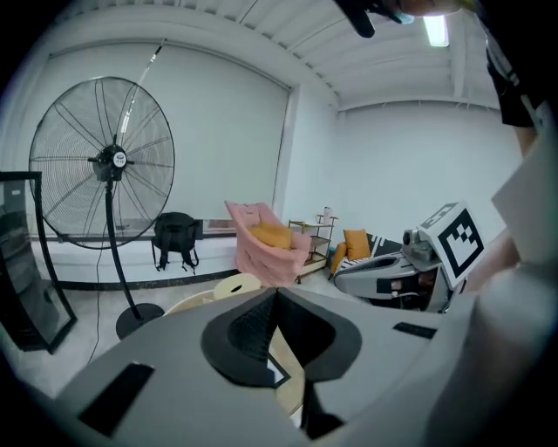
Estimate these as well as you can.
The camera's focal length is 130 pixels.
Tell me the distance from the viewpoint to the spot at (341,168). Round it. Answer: 80 inches
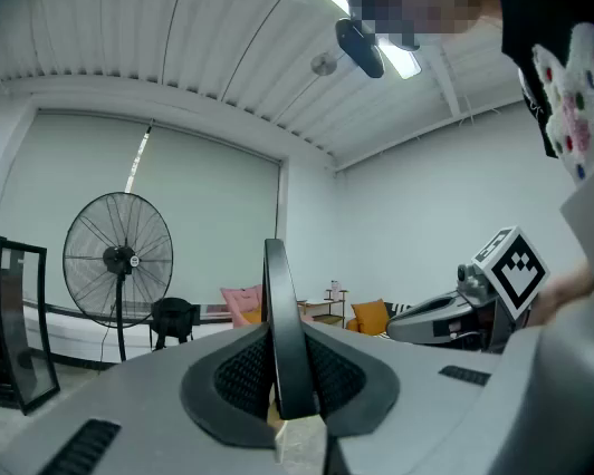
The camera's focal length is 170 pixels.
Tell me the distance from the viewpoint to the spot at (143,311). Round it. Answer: 45 inches
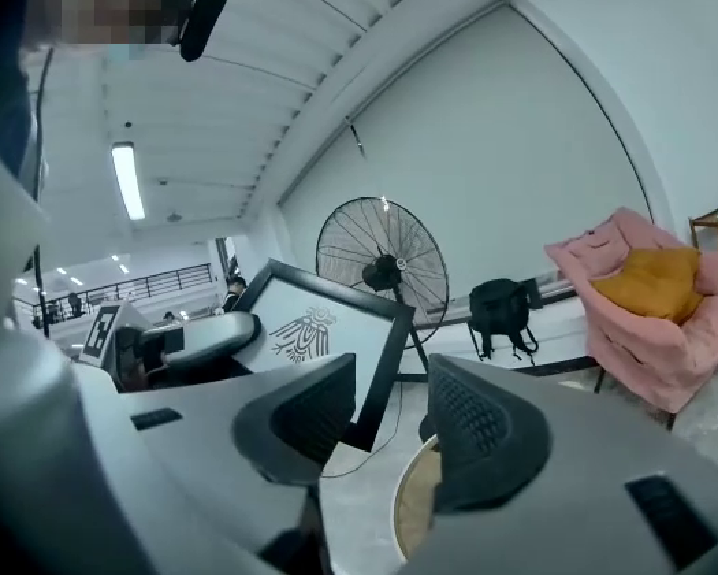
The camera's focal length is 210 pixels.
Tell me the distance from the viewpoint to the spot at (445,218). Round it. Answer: 54 inches
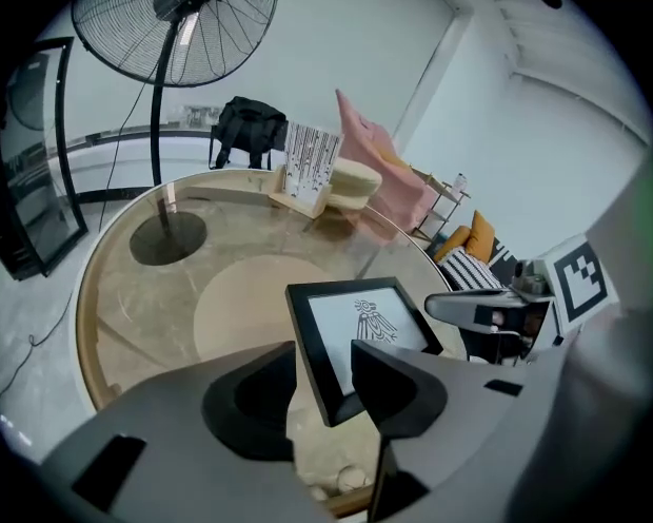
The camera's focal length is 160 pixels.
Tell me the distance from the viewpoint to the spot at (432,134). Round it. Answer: 41 inches
